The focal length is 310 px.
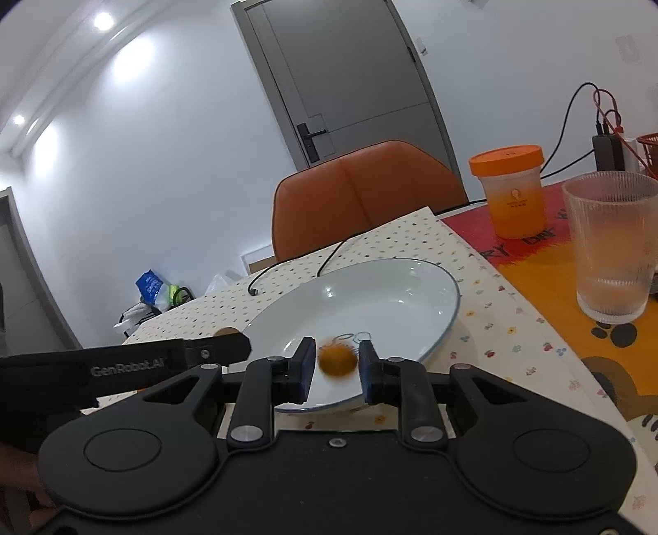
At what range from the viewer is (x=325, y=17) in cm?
132.1

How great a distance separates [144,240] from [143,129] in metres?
0.767

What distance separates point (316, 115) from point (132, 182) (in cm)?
130.2

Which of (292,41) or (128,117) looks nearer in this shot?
(292,41)

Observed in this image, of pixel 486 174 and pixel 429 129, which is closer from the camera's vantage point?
pixel 486 174

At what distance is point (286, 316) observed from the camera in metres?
0.325

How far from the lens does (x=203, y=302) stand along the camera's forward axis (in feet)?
1.915

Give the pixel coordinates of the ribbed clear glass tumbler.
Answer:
(613, 247)

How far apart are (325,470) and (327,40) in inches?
74.70

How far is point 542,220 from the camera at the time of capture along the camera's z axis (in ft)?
1.076

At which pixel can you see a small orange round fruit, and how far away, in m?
(337,360), 0.124 m

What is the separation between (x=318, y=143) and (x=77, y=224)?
199.9cm

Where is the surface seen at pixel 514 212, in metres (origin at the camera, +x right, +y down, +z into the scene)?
(0.218, -0.073, 0.330)

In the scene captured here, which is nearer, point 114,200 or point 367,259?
point 367,259

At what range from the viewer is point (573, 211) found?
16.3 centimetres

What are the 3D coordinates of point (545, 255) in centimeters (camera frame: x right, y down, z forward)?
(23.2, -1.8, 28.8)

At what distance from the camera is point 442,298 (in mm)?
242

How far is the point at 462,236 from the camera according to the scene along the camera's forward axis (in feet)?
1.361

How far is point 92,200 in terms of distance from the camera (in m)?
1.702
